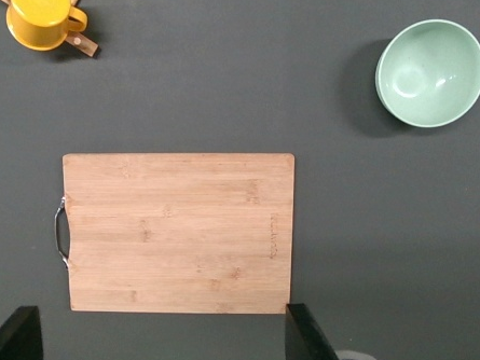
- Quick one: fingertip distance to the wooden cutting board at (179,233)?
- approximately 44.9 centimeters
